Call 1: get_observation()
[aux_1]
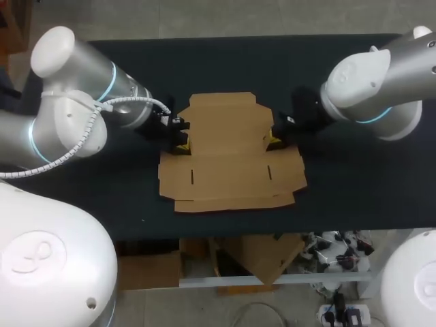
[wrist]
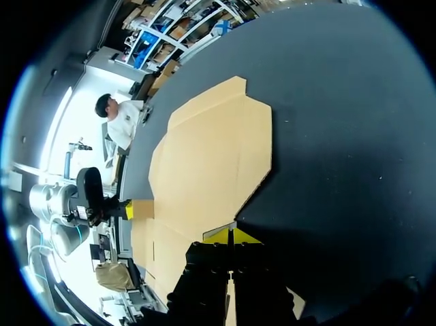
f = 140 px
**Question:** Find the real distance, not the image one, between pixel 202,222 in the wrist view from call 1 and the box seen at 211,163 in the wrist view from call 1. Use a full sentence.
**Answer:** The 3D distance between pixel 202,222 in the wrist view from call 1 and the box seen at 211,163 in the wrist view from call 1 comes to 3 inches.

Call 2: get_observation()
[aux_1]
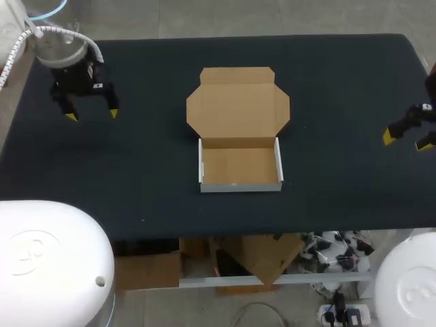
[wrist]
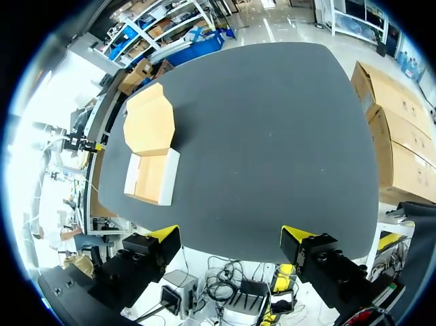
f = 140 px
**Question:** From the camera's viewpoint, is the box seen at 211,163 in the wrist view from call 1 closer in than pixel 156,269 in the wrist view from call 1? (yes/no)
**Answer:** yes

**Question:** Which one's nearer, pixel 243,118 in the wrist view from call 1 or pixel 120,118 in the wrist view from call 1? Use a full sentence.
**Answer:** Between pixel 243,118 in the wrist view from call 1 and pixel 120,118 in the wrist view from call 1, the lens is nearest to pixel 243,118 in the wrist view from call 1.

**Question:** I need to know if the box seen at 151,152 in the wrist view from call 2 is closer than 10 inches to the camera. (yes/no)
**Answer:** no

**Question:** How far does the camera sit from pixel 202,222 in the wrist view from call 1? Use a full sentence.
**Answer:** From the look of it, pixel 202,222 in the wrist view from call 1 is 6 inches from the camera.

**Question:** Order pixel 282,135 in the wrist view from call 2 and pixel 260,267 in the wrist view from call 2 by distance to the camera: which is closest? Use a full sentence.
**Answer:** In the depth comparison of pixel 282,135 in the wrist view from call 2 and pixel 260,267 in the wrist view from call 2, the closer one is pixel 282,135 in the wrist view from call 2.

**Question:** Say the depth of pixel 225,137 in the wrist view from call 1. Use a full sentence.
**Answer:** In camera coordinates, pixel 225,137 in the wrist view from call 1 has a depth of 6 inches.

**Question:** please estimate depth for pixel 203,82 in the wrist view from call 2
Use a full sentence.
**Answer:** From the lens, pixel 203,82 in the wrist view from call 2 is about 16 inches away.

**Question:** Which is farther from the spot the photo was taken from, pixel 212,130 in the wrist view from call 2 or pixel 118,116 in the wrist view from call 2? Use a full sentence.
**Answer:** Of pixel 212,130 in the wrist view from call 2 and pixel 118,116 in the wrist view from call 2, the more remote from the camera is pixel 118,116 in the wrist view from call 2.

